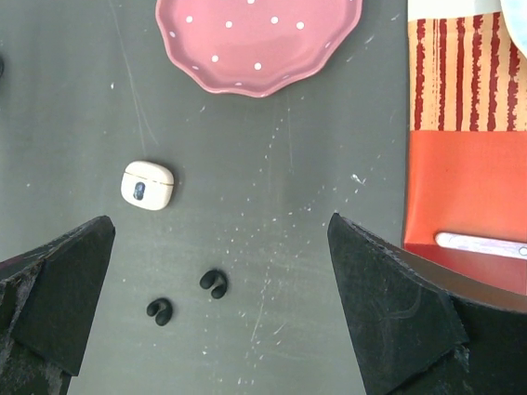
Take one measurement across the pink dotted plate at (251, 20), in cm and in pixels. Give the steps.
Actual size: about 18.6 cm
Edges: (158, 23), (356, 23)
Apparent size = 356 - 158 = 198 px
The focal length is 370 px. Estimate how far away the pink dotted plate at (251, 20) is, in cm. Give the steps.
Depth = focal length * actual size / apparent size = 370 * 18.6 / 198 = 34.8 cm
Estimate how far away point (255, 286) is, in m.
0.34
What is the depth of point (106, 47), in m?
0.41
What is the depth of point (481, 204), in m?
0.28
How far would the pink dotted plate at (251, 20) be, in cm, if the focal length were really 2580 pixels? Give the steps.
Depth = focal length * actual size / apparent size = 2580 * 18.6 / 198 = 242.4 cm
